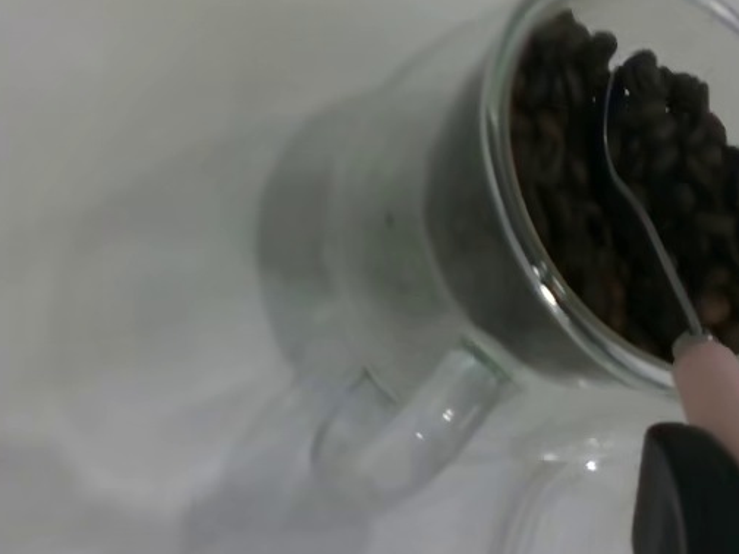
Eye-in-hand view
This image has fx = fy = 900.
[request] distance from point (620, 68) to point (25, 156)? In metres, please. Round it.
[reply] 0.13 metres
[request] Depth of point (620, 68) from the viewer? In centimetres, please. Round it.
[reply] 18 centimetres
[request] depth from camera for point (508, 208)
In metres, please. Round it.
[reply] 0.16 metres
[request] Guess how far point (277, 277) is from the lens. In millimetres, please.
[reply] 215 millimetres
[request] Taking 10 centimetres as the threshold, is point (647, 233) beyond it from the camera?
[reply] Yep
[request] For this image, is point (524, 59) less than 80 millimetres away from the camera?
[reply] Nope
